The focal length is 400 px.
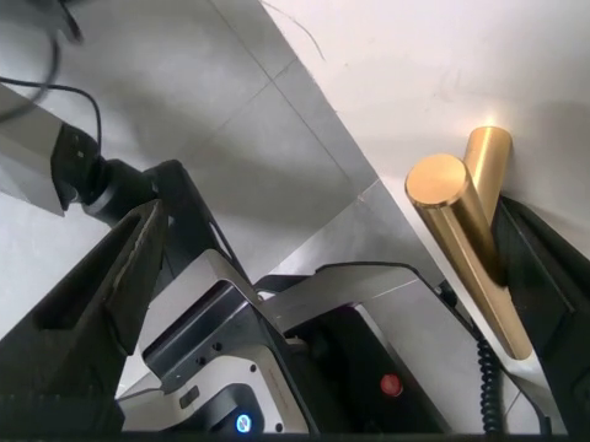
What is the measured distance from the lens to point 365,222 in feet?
3.097

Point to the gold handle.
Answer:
(468,233)

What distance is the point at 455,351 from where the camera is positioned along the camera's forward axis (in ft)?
2.362

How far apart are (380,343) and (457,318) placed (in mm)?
150

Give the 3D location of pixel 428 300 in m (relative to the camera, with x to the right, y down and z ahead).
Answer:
(0.258, 0.154, 0.786)

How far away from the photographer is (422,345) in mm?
754

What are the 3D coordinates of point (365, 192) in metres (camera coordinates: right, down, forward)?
(0.168, -0.069, 0.969)

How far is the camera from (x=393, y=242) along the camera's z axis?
0.882m

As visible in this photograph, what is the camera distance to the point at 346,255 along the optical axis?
934 millimetres

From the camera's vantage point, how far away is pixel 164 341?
506mm

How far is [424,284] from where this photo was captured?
804 millimetres

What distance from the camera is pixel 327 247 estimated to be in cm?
97.3

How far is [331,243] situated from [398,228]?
0.167 metres
